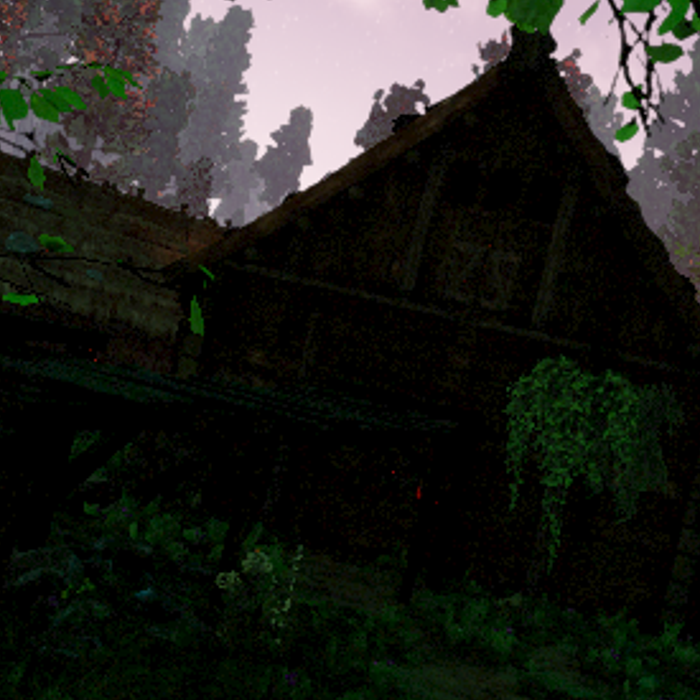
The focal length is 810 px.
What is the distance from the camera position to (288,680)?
4.61 meters

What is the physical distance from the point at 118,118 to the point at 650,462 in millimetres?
77785

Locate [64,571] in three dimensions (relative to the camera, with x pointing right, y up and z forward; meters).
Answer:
(-1.80, -1.47, 5.73)

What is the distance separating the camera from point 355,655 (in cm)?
530

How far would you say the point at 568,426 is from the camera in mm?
11102

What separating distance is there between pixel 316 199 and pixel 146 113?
7742 centimetres

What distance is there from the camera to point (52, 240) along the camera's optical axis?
2.49 m

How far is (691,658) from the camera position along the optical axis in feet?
27.1

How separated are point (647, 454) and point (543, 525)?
1.77 meters

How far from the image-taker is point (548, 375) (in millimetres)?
11290

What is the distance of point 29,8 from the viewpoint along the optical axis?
265 ft

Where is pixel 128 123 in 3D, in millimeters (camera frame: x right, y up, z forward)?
(-19645, 20844, 81592)

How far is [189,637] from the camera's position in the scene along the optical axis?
5.36 m

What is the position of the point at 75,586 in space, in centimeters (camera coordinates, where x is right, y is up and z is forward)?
(-175, -159, 577)

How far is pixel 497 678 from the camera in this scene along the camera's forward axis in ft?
21.2
